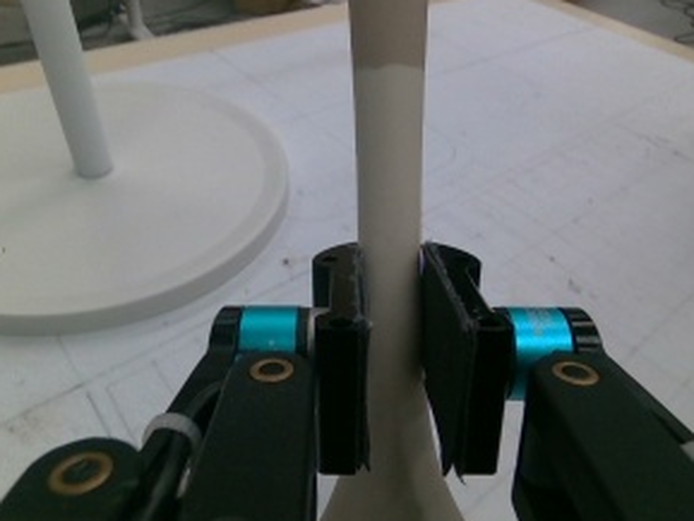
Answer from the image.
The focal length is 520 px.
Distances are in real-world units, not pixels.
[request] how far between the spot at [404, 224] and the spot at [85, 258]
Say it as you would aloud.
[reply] nineteen centimetres
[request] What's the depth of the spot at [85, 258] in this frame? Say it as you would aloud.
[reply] twenty-four centimetres
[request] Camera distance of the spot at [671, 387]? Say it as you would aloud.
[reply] twenty-three centimetres
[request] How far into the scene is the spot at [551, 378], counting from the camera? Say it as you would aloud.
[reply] seven centimetres
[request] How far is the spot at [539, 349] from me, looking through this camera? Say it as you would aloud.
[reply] eight centimetres
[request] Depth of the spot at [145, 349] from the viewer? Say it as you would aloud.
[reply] twenty-two centimetres
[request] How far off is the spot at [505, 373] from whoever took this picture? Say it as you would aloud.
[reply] eight centimetres
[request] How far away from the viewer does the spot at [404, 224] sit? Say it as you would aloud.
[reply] ten centimetres
